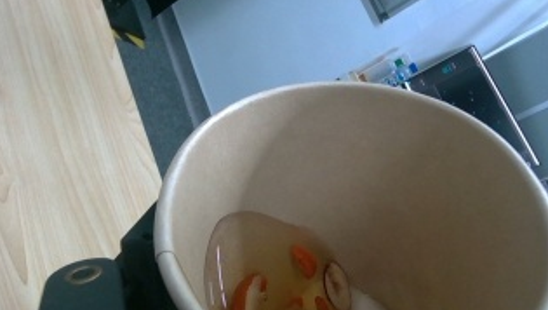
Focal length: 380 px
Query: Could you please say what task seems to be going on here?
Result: Handling food or drink
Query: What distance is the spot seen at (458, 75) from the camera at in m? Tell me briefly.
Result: Maybe 1.63 m.
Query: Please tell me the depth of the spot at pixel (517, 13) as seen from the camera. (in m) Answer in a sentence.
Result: It's 1.49 m away.
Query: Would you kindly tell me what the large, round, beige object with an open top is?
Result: A paper cup or tub
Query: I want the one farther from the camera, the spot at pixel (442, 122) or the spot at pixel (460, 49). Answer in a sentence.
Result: The farther one is the spot at pixel (460, 49).
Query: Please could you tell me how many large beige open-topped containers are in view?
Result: There is one large beige open-topped container.
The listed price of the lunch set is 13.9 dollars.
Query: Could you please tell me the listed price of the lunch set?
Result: 13.9 dollars
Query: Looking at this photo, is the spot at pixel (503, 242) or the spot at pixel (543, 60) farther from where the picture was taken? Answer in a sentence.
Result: The spot at pixel (543, 60) is deeper.
